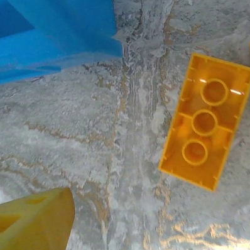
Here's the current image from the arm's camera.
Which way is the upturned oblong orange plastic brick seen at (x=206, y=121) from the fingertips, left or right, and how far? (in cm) Just about 2.3 cm to the right.
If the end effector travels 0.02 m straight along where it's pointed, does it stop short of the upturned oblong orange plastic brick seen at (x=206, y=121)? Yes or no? Yes.
